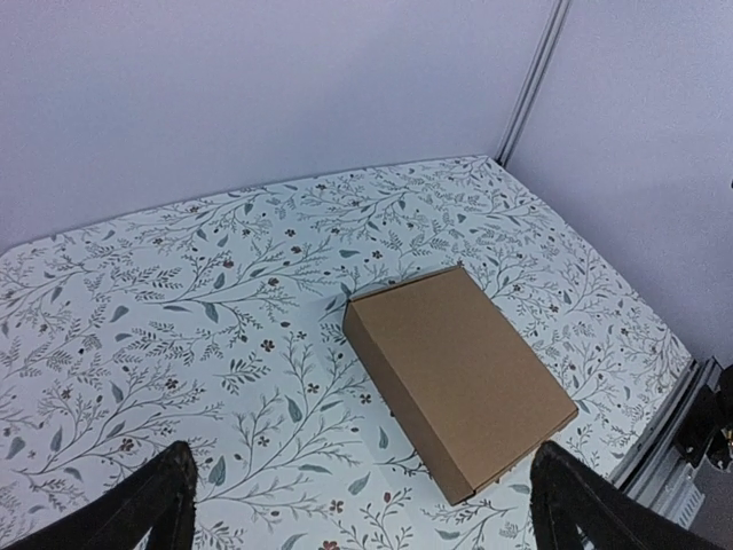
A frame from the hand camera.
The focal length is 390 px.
Which way is the brown corrugated-cardboard paper box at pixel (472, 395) from the fingertips, left or right, and how far? Roughly is fine.
117 millimeters to the right
Depth of the brown corrugated-cardboard paper box from the viewer? Roughly is fine.
Approximately 396 millimeters
